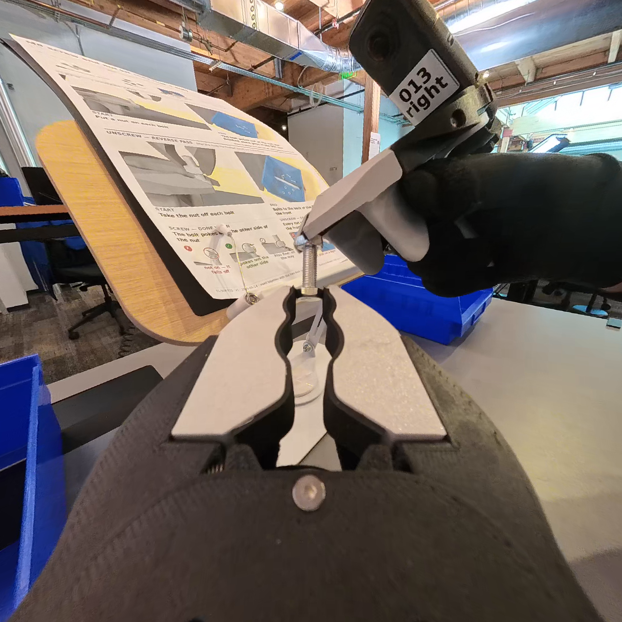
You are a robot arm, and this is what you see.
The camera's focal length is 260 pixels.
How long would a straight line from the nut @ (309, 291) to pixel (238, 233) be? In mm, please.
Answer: 164 mm
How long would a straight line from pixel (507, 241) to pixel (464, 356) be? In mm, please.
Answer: 320 mm
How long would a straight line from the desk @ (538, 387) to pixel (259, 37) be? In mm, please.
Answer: 4125 mm
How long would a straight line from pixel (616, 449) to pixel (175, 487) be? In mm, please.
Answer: 424 mm
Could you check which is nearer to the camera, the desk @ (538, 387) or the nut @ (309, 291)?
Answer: The nut
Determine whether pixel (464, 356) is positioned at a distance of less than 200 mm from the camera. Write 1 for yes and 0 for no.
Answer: 0
